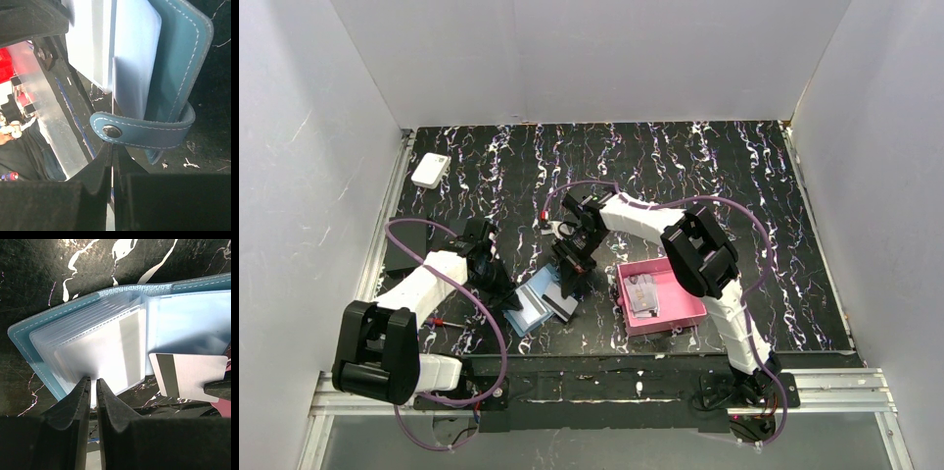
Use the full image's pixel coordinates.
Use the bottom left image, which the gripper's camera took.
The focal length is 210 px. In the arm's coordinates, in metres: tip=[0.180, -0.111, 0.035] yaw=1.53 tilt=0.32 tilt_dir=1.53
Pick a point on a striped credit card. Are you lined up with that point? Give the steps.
Striped credit card: at (191, 376)
Going straight down, the gripper lands at: (82, 355)
Error right in the picture ≈ 0.086 m
Error up in the picture ≈ -0.022 m
Picture right, in the arm's axes = (cos(yaw), sin(yaw)) = (cos(1.53), sin(1.53)) = (0.041, 0.999)
Picture up, in the arm's axes = (-sin(yaw), cos(yaw)) = (-0.999, 0.041)
Move = error right × picture right + error up × picture up = 0.086 × (0.041, 0.999) + (-0.022) × (-0.999, 0.041) = (0.026, 0.085) m
Goal = tip + move = (0.180, -0.111) + (0.026, 0.085) = (0.206, -0.026) m
Distance to move = √(0.026² + 0.085²) = 0.089 m
Lined up (within 0.02 m)? 0.089 ≥ 0.02, so no
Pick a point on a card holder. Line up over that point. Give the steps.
Card holder: at (34, 342)
Going straight down, the gripper lands at: (82, 355)
Error right in the picture ≈ -0.031 m
Error up in the picture ≈ 0.041 m
Picture right, in the arm's axes = (cos(yaw), sin(yaw)) = (cos(1.53), sin(1.53)) = (0.041, 0.999)
Picture up, in the arm's axes = (-sin(yaw), cos(yaw)) = (-0.999, 0.041)
Move = error right × picture right + error up × picture up = -0.031 × (0.041, 0.999) + 0.041 × (-0.999, 0.041) = (-0.042, -0.029) m
Goal = tip + move = (0.180, -0.111) + (-0.042, -0.029) = (0.138, -0.140) m
Distance to move = √((-0.042)² + (-0.029)²) = 0.051 m
Lined up before the move (within 0.02 m)? 0.051 ≥ 0.02, so no
